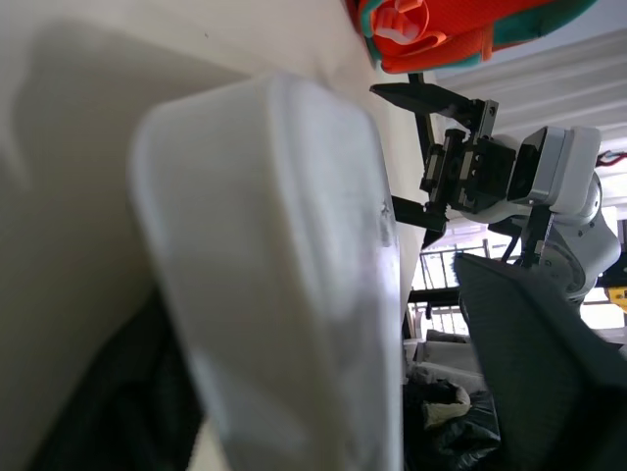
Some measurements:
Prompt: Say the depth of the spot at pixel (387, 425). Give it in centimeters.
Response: 8.0 centimeters

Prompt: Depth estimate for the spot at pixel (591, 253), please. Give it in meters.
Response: 0.312 meters

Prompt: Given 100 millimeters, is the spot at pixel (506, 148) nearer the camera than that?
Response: No

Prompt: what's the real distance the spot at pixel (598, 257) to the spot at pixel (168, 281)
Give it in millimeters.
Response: 358 millimeters

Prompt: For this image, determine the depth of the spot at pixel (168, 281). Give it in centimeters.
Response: 6.4 centimeters

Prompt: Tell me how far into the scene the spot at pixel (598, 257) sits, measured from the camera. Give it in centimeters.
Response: 31.2 centimeters

